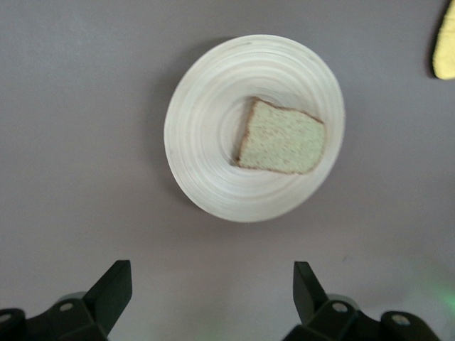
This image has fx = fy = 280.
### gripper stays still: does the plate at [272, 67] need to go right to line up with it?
No

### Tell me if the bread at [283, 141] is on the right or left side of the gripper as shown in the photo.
Right

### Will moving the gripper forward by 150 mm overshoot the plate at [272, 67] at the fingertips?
No

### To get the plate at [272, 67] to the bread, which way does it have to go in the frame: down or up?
Down

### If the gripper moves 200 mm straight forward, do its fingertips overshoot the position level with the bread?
No

